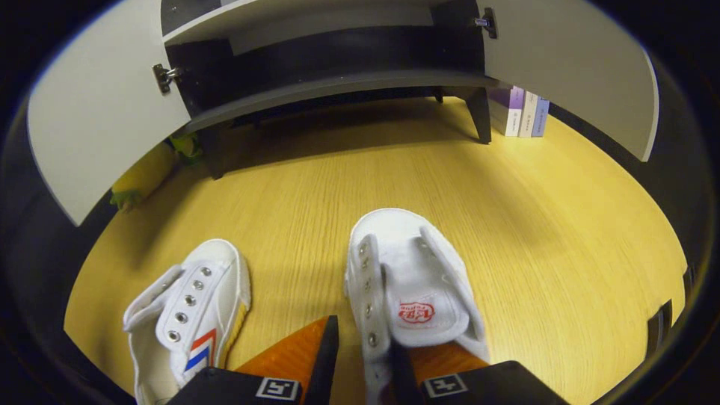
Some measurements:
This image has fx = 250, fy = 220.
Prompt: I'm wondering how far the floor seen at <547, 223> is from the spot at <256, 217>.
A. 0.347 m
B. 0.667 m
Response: A

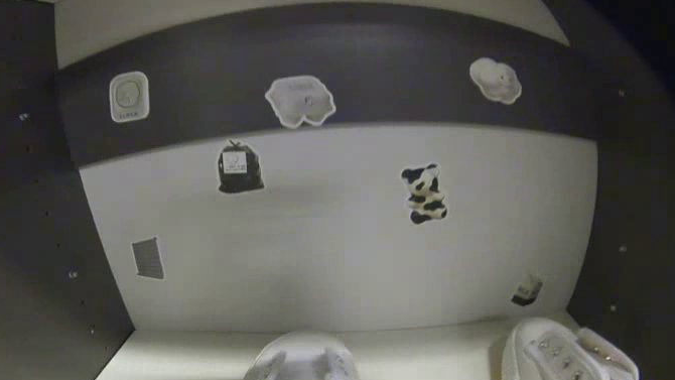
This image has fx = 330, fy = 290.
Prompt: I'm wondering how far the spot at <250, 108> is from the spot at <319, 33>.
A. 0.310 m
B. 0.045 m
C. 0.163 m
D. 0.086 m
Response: D

